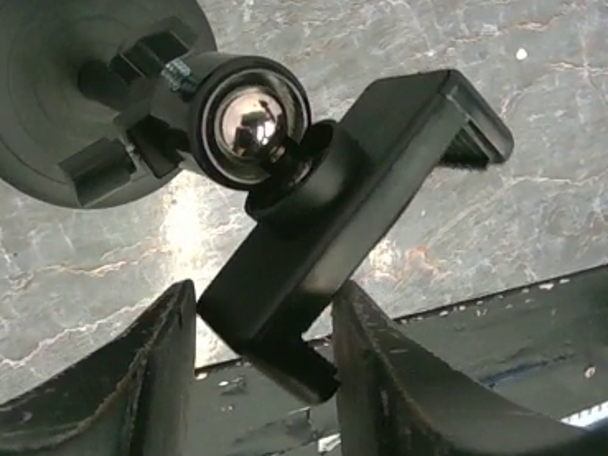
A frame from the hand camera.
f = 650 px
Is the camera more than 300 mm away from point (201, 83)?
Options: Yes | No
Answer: No
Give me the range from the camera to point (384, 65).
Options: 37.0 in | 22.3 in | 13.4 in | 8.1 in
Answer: 13.4 in
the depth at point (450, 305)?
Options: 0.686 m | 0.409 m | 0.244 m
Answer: 0.409 m
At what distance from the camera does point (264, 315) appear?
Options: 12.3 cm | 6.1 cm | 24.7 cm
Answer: 12.3 cm
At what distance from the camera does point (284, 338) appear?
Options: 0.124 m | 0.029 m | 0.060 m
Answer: 0.124 m
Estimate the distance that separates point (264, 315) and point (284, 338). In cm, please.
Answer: 0.6 cm
